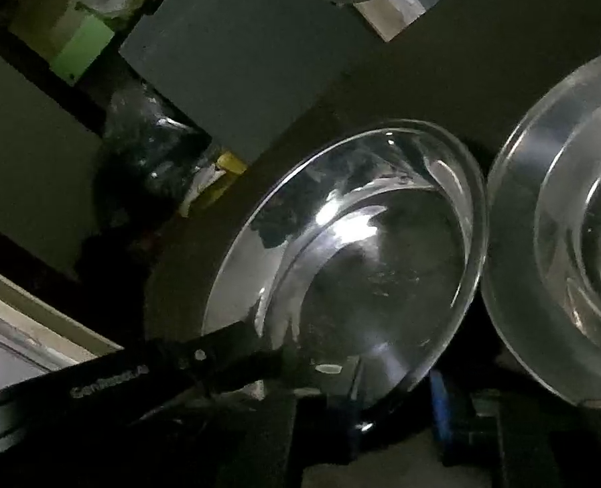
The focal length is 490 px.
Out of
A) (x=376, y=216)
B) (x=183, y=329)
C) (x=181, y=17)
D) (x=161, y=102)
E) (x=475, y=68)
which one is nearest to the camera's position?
(x=376, y=216)

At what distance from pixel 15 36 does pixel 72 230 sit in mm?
757

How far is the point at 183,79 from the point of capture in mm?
925

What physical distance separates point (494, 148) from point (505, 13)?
110 mm

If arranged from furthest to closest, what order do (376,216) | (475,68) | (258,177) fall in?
(258,177), (475,68), (376,216)

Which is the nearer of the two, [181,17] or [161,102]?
[181,17]

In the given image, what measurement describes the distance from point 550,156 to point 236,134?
3.017ft

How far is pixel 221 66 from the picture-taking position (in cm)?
92.6

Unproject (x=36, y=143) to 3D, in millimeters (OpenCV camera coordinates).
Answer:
(-949, -347, 1555)

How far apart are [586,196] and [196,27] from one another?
2.883ft

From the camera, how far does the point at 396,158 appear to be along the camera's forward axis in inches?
7.87

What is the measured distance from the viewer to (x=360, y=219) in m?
0.216

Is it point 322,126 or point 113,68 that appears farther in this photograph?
point 113,68

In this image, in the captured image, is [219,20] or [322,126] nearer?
[322,126]

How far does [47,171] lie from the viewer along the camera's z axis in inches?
61.52

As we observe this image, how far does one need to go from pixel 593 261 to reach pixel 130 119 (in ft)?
5.367

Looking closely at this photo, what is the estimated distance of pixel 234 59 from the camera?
3.025ft

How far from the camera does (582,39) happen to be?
0.188 meters

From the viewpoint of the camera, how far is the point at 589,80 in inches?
5.54

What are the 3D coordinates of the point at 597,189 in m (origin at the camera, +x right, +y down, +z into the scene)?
(0.099, -0.019, 0.145)

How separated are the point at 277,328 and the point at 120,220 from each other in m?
1.482

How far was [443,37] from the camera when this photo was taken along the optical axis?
0.890ft

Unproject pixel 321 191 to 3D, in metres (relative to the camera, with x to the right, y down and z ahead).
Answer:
(0.010, -0.025, 0.232)
